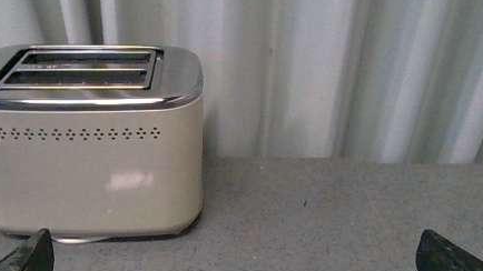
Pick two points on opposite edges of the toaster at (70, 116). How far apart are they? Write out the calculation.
True span ~ 22.6 cm
Edge pixels: (70, 46), (70, 241)
Span in the image = 241 - 46 = 195 px
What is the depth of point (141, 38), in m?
0.623
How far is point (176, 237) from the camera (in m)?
0.514
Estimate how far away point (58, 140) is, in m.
0.425
